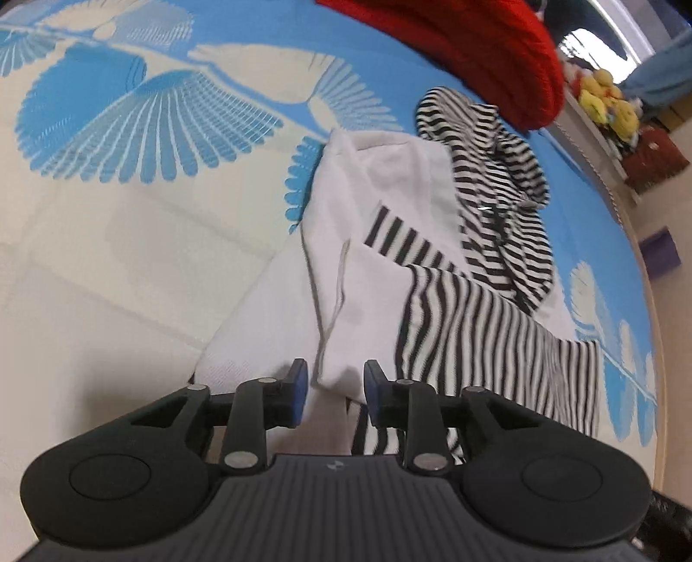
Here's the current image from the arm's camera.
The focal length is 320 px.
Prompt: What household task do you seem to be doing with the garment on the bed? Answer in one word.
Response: Folding

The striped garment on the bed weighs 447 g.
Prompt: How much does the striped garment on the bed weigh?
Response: 447 g

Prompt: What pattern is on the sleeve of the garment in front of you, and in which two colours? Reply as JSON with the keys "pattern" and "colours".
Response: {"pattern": "stripes", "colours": ["black", "white"]}

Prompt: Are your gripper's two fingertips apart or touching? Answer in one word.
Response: Apart

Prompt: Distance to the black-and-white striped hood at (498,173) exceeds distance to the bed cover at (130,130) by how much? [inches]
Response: 8.8 in.

